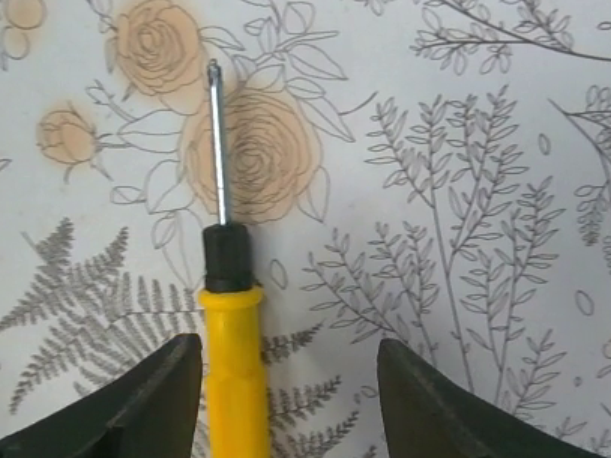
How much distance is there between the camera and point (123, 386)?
0.103 m

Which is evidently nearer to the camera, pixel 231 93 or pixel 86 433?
pixel 86 433

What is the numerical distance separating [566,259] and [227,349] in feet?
0.328

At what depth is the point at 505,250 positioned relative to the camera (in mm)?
170

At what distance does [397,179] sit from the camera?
6.74 inches

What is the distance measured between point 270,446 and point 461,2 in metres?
0.143

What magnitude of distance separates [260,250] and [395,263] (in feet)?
0.133

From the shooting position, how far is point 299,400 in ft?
0.597

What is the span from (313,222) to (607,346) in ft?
0.305

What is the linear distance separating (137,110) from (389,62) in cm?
7.5

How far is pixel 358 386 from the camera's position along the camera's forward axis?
179 mm

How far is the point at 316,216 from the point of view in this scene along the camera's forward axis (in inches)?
6.88

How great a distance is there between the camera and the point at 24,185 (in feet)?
0.604

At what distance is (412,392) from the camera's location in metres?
0.106

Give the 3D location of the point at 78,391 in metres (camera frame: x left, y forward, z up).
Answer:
(0.076, 0.190, -0.054)

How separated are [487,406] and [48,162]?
0.148 m

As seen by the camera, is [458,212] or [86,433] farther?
[458,212]

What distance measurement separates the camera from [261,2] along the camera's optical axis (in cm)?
17.0

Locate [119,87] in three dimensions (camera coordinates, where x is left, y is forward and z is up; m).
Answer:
(0.055, 0.177, 0.042)

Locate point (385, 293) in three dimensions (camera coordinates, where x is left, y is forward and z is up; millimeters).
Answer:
(-24, 175, -19)

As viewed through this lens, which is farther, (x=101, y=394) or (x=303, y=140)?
(x=303, y=140)
